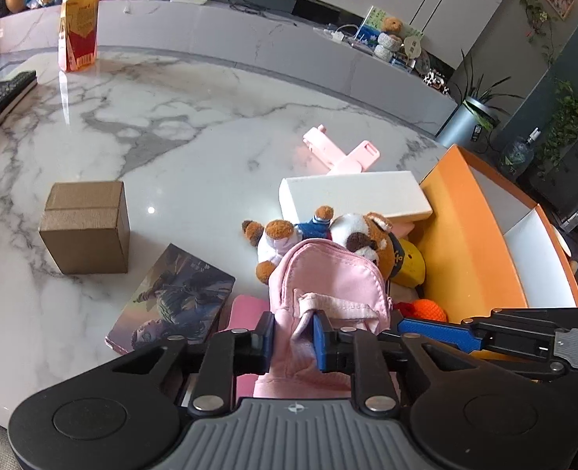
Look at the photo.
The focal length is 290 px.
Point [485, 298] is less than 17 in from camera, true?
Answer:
yes
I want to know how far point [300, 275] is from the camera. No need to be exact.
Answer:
Point [300, 275] appears at a camera distance of 6 in.
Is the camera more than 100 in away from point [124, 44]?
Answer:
no
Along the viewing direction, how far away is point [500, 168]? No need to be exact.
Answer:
The depth of point [500, 168] is 78 in.
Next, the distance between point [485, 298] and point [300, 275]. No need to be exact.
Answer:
In the real scene, point [485, 298] and point [300, 275] are separated by 6 in, point to point.
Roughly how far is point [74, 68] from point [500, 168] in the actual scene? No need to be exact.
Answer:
The segment joining point [74, 68] and point [500, 168] has a length of 107 in.
